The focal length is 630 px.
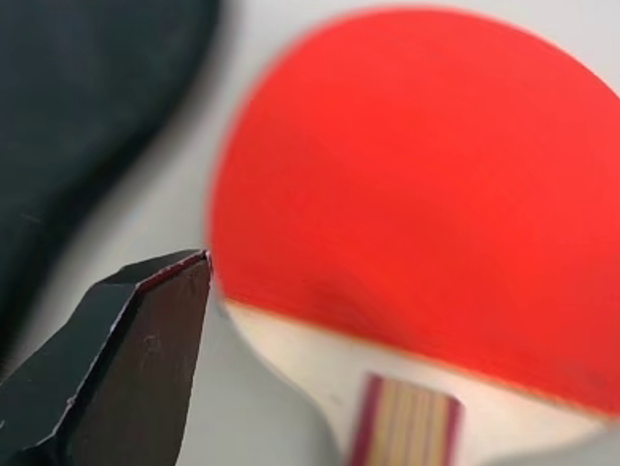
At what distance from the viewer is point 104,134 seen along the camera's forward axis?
0.640 ft

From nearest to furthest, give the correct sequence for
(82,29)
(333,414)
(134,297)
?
(134,297) < (333,414) < (82,29)

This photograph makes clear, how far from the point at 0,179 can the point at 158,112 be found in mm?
50

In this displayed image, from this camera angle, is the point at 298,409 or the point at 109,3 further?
the point at 109,3

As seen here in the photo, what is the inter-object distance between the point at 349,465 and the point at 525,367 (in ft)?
0.181

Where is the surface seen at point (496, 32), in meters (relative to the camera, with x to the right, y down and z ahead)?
(0.069, -0.074, 0.224)

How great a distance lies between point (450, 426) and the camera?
153 mm

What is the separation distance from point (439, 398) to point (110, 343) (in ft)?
0.346

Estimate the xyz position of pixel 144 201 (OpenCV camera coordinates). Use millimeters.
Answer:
(-49, -9, 190)

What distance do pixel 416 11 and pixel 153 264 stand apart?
168mm

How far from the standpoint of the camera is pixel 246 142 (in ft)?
0.630

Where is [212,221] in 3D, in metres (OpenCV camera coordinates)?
(-0.027, -0.004, 0.179)

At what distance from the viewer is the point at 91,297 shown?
0.252ft

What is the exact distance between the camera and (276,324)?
168 mm

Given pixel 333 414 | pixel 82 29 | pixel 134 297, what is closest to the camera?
pixel 134 297

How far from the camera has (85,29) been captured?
21.5 cm

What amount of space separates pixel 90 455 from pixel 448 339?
0.122 m

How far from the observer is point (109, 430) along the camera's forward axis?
6.7cm

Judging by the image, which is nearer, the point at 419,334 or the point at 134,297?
the point at 134,297

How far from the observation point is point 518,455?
0.164 metres

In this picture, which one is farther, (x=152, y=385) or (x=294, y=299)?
(x=294, y=299)

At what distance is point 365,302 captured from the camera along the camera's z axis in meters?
0.172

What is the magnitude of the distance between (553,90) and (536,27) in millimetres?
47
